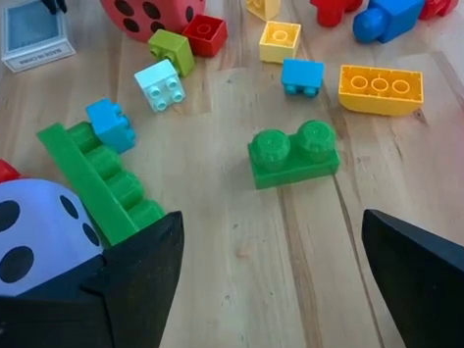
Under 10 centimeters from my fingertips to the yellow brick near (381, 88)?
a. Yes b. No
b

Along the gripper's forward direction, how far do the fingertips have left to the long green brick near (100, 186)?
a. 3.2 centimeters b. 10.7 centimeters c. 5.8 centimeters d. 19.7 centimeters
b

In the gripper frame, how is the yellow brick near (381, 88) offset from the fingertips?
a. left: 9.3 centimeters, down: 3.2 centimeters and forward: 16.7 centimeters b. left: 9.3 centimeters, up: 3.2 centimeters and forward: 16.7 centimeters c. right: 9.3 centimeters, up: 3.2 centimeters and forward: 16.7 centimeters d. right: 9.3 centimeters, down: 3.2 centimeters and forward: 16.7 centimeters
c

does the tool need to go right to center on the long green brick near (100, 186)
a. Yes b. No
b

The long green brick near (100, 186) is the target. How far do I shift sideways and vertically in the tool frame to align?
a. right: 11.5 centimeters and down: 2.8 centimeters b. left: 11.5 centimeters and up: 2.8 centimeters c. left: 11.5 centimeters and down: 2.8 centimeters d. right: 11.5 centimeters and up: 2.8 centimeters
c

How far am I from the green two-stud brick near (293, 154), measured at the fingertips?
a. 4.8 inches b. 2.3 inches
a

